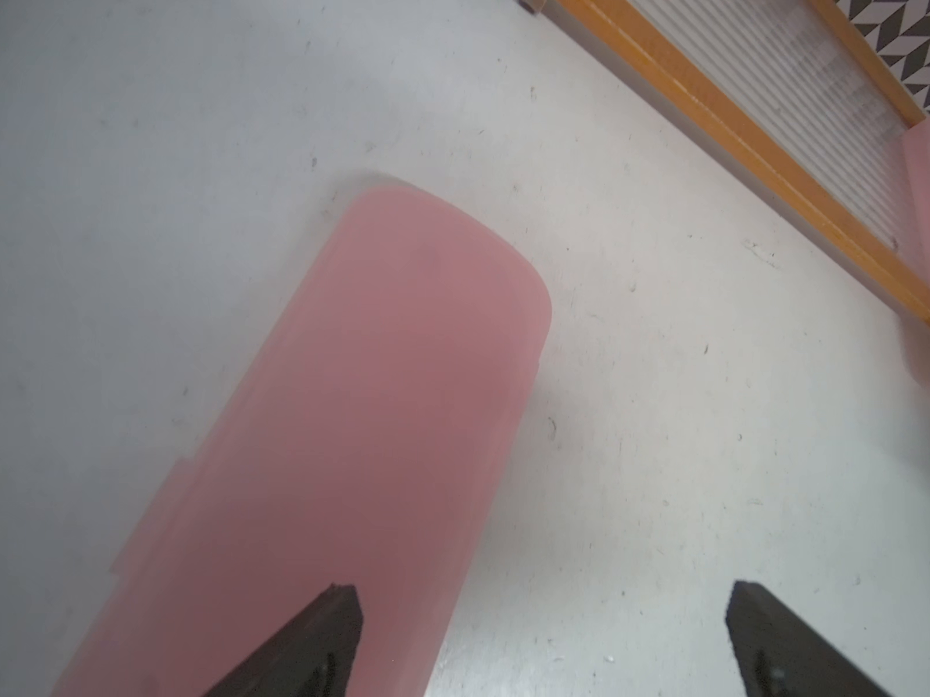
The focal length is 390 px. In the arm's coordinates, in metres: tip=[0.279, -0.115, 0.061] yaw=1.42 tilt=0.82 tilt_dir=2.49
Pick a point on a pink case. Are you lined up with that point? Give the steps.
Pink case: at (337, 482)
Spot straight below the gripper: (468, 559)
Gap right in the picture ≈ -0.042 m
Gap up in the picture ≈ 0.024 m
Picture right, in the arm's axes = (cos(yaw), sin(yaw)) = (cos(1.42), sin(1.42)) = (0.150, 0.989)
Picture up, in the arm's axes = (-sin(yaw), cos(yaw)) = (-0.989, 0.150)
Move = gap right · picture right + gap up · picture up = -0.042 · (0.150, 0.989) + 0.024 · (-0.989, 0.150) = (-0.030, -0.038) m
Target = tip + move = (0.279, -0.115) + (-0.030, -0.038) = (0.249, -0.153) m
Length of the move = √((-0.030)² + (-0.038)²) = 0.048 m
Lined up (within 0.02 m)? 0.048 ≥ 0.02, so no
